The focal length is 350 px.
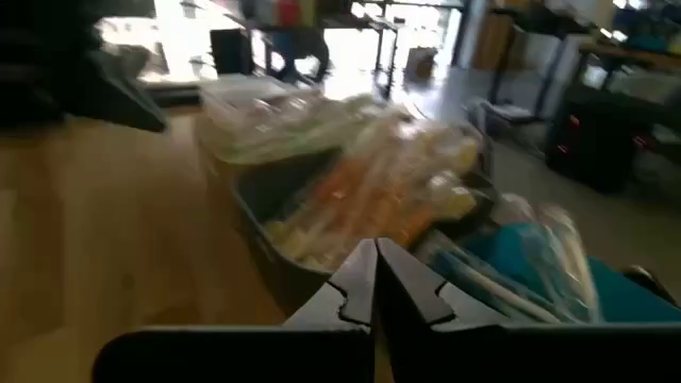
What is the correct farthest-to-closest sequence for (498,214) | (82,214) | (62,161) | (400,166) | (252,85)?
(252,85), (62,161), (82,214), (400,166), (498,214)

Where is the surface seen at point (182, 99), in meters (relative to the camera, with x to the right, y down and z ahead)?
(-0.306, -0.170, 0.639)

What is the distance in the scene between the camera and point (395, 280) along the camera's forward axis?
79 mm

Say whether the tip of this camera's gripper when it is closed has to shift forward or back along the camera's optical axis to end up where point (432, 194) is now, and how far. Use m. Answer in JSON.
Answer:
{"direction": "forward", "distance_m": 0.176}

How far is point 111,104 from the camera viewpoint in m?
0.296

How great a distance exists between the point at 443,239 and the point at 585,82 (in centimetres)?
303.1

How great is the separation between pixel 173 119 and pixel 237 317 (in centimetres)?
43.4

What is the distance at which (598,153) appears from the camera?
2.221 meters

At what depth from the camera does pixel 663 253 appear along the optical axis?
1723 millimetres

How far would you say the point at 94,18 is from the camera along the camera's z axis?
29.5 cm

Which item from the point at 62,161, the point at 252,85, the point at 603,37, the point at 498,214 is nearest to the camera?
the point at 498,214

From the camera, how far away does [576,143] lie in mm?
2318

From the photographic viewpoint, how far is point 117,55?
12.48 inches

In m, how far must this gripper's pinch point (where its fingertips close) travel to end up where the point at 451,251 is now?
0.170

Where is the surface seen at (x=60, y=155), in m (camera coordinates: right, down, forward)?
(-0.368, -0.045, 0.439)

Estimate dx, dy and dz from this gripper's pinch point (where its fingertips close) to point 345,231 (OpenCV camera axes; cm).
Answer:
(-1.2, 1.4, 16.9)

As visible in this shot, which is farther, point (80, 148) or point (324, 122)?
point (80, 148)

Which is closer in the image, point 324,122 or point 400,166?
point 400,166

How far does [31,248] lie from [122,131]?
0.868 ft

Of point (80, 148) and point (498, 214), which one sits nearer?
point (498, 214)

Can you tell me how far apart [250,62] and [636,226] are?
2695 millimetres

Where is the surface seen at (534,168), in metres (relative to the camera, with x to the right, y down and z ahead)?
(1.336, -0.160, 2.466)

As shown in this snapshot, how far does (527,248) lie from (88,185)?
0.450 metres

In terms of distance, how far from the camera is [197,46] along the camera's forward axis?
3.123 m

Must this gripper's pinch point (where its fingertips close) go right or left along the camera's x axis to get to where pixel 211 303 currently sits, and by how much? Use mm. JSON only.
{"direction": "left", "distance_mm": 117}

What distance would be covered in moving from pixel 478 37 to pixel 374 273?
541.5 cm

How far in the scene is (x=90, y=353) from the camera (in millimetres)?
226
